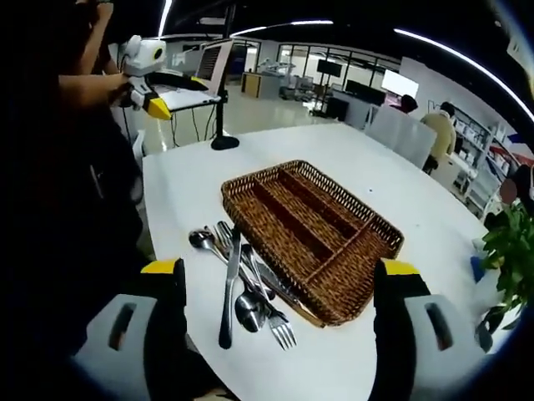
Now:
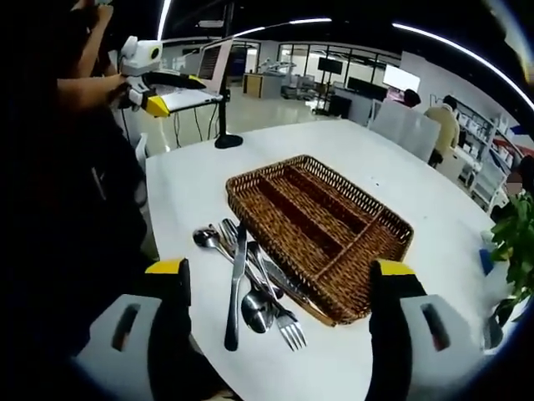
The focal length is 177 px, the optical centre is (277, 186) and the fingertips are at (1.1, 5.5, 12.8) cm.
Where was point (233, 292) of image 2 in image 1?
[227, 293]
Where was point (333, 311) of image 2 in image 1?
[322, 313]
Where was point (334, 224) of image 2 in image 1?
[326, 229]
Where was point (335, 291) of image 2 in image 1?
[325, 293]
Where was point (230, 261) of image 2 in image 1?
[225, 263]
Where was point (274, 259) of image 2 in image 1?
[266, 261]
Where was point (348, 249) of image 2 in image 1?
[338, 254]
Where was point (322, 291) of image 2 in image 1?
[312, 294]
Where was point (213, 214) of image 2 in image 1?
[208, 216]
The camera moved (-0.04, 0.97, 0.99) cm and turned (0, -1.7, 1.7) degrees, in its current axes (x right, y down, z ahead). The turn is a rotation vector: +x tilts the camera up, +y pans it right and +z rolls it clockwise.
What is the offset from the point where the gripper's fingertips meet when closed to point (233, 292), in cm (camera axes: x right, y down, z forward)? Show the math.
Same point in image 1: (227, 293)
Lens distortion: too large to triangulate
Depth ≈ 22.5 cm
Right of the camera ≈ -6.5 cm
Down from the camera ≈ 16.0 cm
Offset = (right, down, depth) - fingertips = (-6.5, 16.0, 22.5) - (1.1, 5.5, 12.8) = (-7.6, 10.5, 9.7) cm
Is that point where the fingertips would close? no
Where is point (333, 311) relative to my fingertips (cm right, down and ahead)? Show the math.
Same point in image 1: (322, 313)
Lens distortion: too large to triangulate
Depth ≈ 19.4 cm
Right of the camera ≈ 7.9 cm
Down from the camera ≈ 17.6 cm
Offset = (right, down, depth) - fingertips = (7.9, 17.6, 19.4) - (1.1, 5.5, 12.8) = (6.8, 12.1, 6.6) cm
Is that point where the fingertips would close? no
